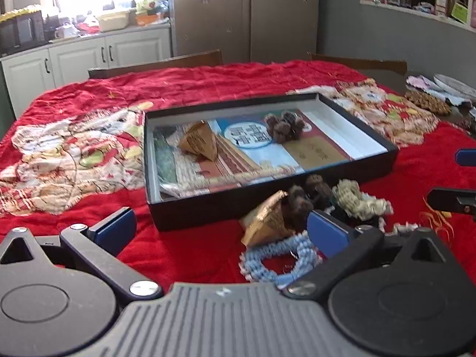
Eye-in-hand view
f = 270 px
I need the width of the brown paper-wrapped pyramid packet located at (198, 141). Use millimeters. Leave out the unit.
44
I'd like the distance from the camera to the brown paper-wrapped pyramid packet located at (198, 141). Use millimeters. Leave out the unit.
351
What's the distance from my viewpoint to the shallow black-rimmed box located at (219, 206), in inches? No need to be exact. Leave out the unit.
10
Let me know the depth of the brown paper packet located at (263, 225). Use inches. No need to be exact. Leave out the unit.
9
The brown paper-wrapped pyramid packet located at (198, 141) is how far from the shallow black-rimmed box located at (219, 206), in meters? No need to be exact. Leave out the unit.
0.12
